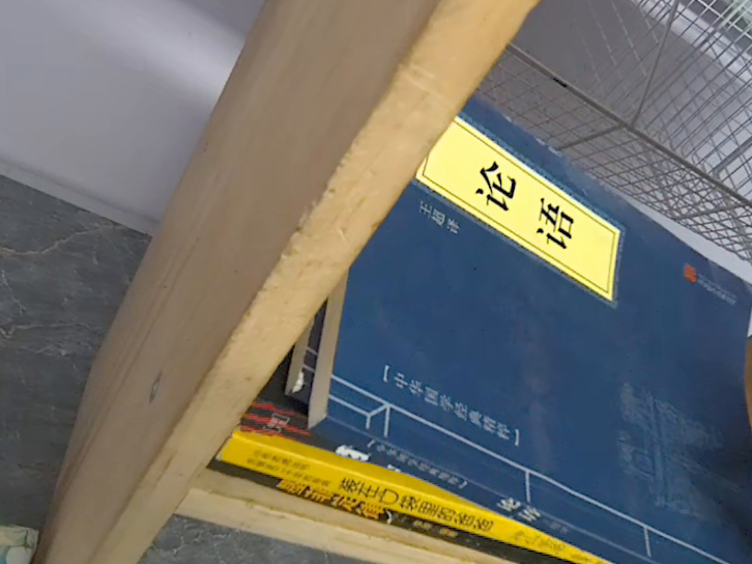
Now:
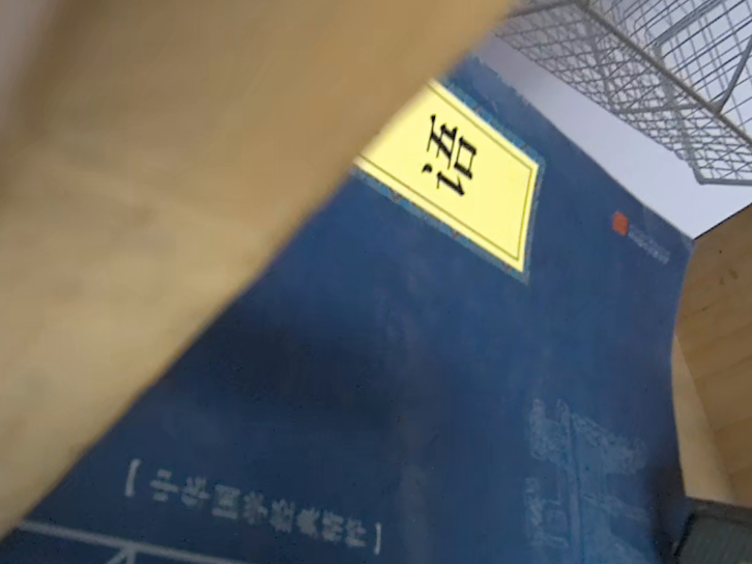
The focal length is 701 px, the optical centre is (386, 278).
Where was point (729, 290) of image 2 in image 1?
out of view
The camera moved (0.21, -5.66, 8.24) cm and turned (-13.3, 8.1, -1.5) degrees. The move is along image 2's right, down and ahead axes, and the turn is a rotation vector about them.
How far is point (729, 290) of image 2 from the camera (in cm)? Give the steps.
Match in image 1: out of view, so can't triangulate
Depth by eye ≈ 40.4 cm
